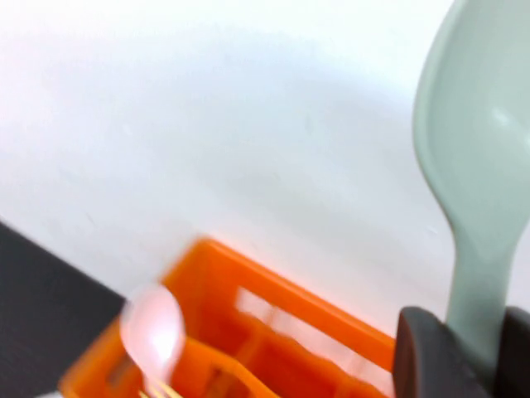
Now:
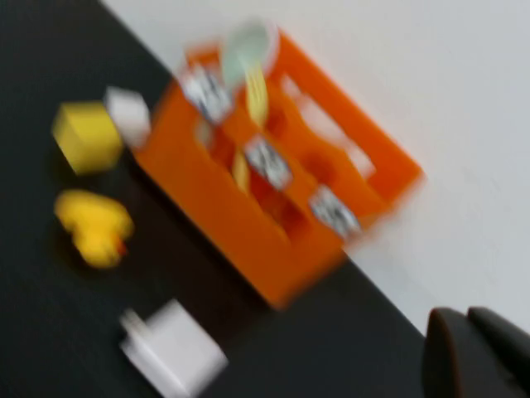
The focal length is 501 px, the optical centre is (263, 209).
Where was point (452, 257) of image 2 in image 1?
out of view
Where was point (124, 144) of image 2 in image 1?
out of view
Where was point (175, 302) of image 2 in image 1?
out of view
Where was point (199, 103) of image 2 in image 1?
out of view
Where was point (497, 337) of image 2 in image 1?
on the gripper
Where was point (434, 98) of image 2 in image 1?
[444, 284]
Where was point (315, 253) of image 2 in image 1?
out of view
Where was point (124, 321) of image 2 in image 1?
out of view
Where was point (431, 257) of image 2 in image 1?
out of view
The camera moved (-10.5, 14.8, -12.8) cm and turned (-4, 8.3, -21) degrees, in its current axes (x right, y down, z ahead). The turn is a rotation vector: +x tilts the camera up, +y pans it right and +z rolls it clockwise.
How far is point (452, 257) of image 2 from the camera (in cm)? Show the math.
In image 1: out of view, so can't triangulate
Depth by eye ≈ 50.3 cm
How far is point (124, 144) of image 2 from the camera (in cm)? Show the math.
In image 1: out of view, so can't triangulate
Depth by eye ≈ 47.4 cm
